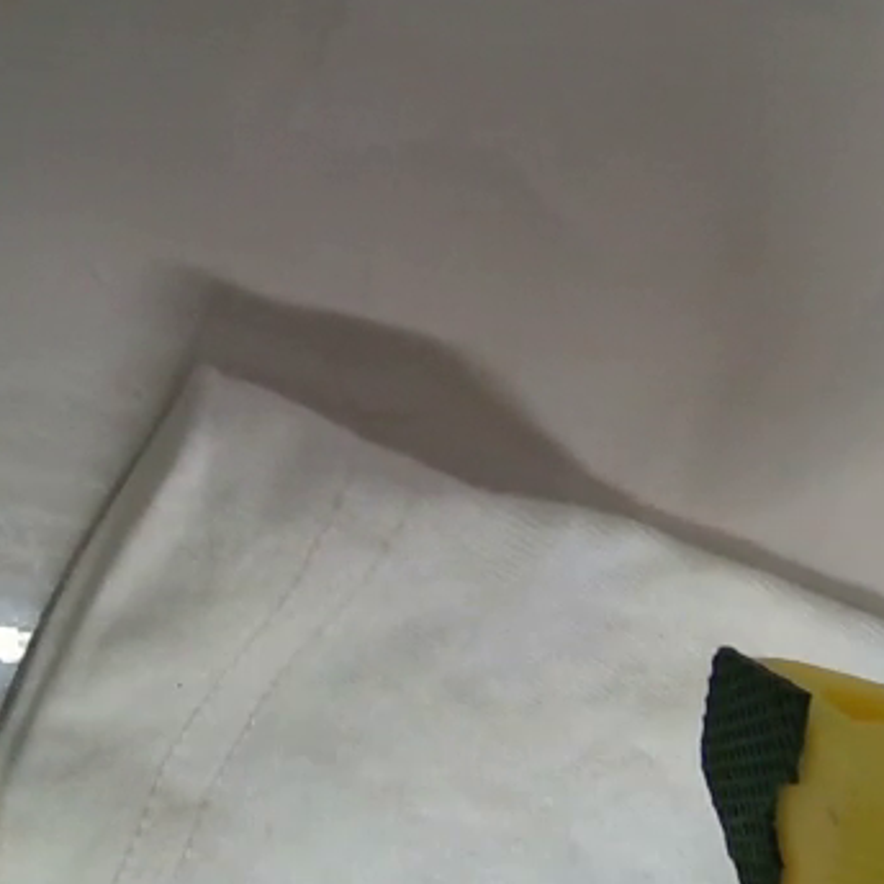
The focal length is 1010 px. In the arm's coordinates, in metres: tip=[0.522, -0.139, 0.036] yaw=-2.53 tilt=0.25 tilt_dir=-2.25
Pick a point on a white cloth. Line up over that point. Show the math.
White cloth: pixel (348, 700)
Spot straight below the gripper: (309, 640)
Offset right in the picture ≈ 0.004 m
Offset up in the picture ≈ -0.009 m
Picture right, in the arm's axes = (cos(yaw), sin(yaw)) = (cos(-2.53), sin(-2.53)) = (-0.819, -0.574)
Picture up, in the arm's axes = (-sin(yaw), cos(yaw)) = (0.574, -0.819)
Move = offset right × picture right + offset up × picture up = 0.004 × (-0.819, -0.574) + (-0.009) × (0.574, -0.819) = (-0.008, 0.005) m
New position = tip + move = (0.522, -0.139) + (-0.008, 0.005) = (0.514, -0.134) m
Length of the move = √((-0.008)² + 0.005²) = 0.009 m
Lined up to begin with (within 0.02 m)? 0.009 < 0.02, so yes
